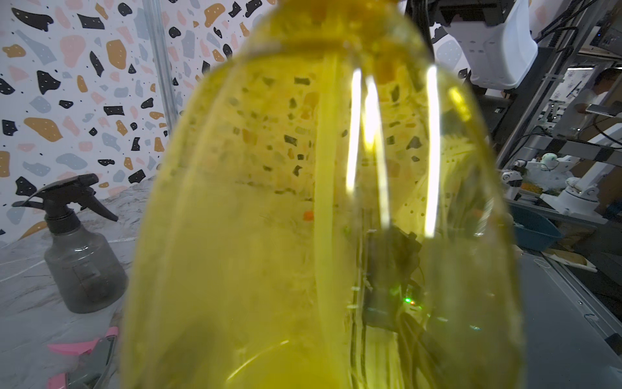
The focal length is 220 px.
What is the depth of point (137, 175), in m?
0.726
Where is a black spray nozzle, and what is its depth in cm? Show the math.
Pixel: (68, 191)
Endpoints: (58, 181), (68, 228)
Apparent span = sqrt((68 - 58)**2 + (228 - 181)**2) = 48 px
Real span ~ 6.3 cm
Distance = focal length * real span / apparent span = 220 * 6.3 / 48 = 28.9 cm
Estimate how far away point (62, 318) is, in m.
0.341
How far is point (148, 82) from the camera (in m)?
0.680
